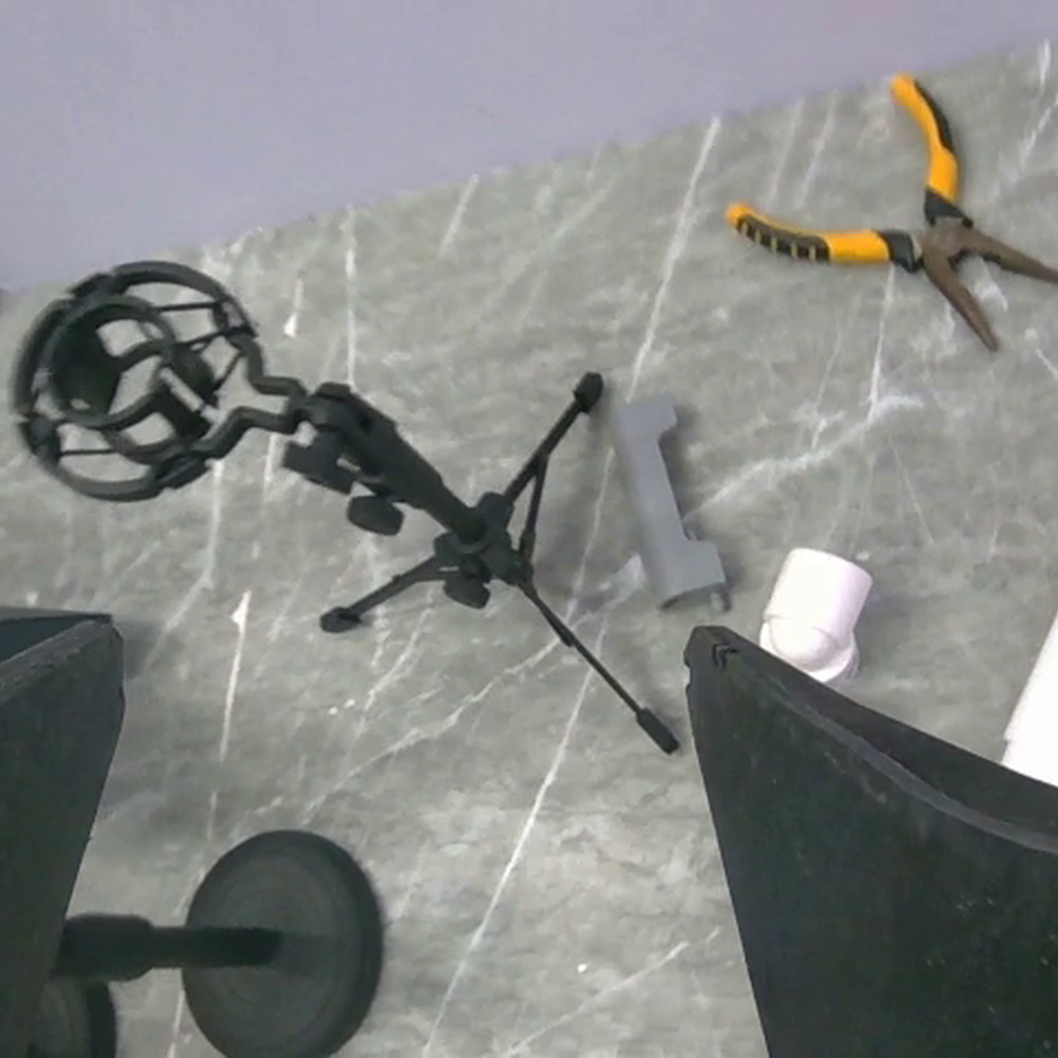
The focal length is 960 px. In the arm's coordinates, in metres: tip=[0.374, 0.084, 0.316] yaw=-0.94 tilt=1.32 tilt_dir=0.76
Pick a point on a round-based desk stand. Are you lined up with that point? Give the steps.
Round-based desk stand: at (272, 953)
Spot straight below the gripper: (739, 837)
Error right in the picture ≈ -0.219 m
Error up in the picture ≈ -0.047 m
Picture right, in the arm's axes = (cos(yaw), sin(yaw)) = (cos(-0.94), sin(-0.94)) = (0.590, -0.808)
Picture up, in the arm's axes = (-sin(yaw), cos(yaw)) = (0.808, 0.590)
Move = error right * picture right + error up * picture up = -0.219 * (0.590, -0.808) + (-0.047) * (0.808, 0.590) = (-0.167, 0.149) m
Goal = tip + move = (0.374, 0.084) + (-0.167, 0.149) = (0.207, 0.233) m
Length of the move = sqrt((-0.167)^2 + 0.149^2) = 0.224 m
Lined up (within 0.02 m)? 0.224 >= 0.02, so no
